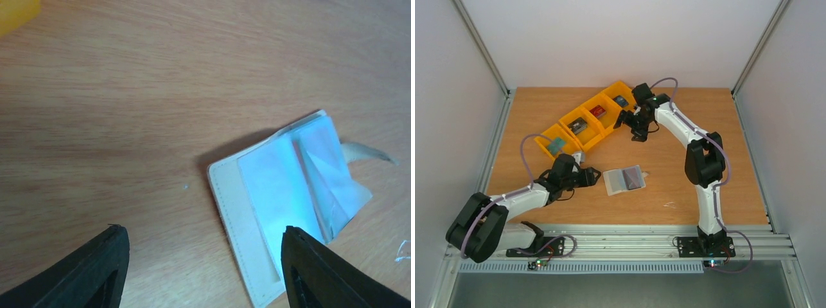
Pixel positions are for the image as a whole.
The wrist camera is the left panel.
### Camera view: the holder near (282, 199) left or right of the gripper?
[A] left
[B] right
B

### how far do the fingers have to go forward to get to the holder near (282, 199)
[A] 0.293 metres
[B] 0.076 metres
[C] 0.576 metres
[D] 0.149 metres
B

